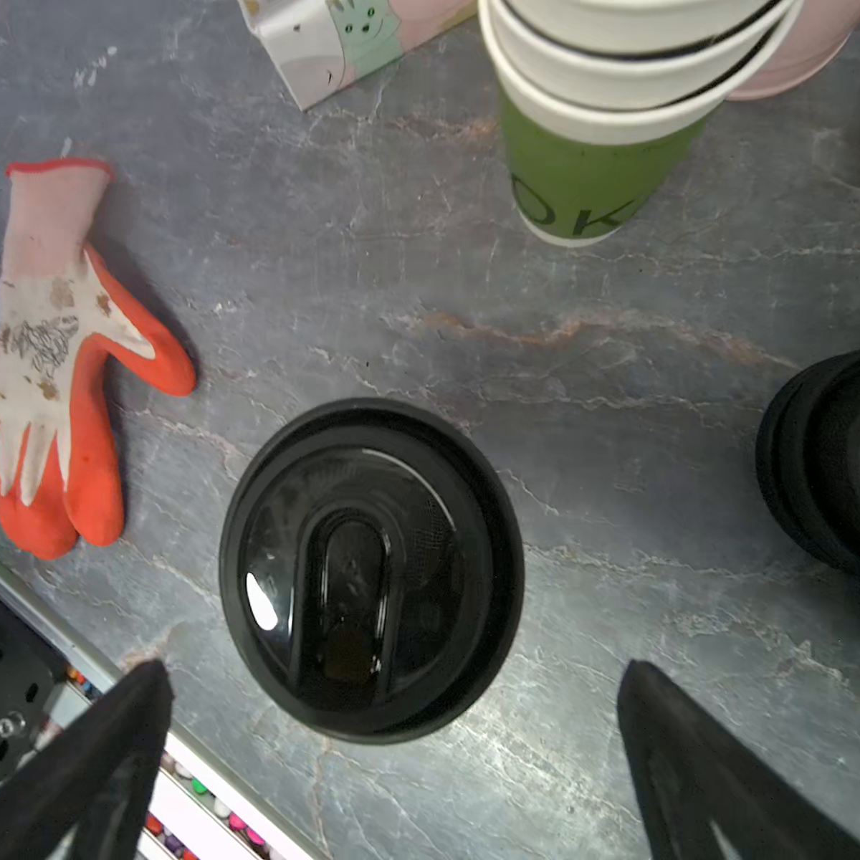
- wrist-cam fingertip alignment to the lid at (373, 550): left 0.5 centimetres / up 0.6 centimetres
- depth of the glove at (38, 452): 27.2 centimetres
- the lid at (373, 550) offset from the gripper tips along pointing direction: 3.2 centimetres
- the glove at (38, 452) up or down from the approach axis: down
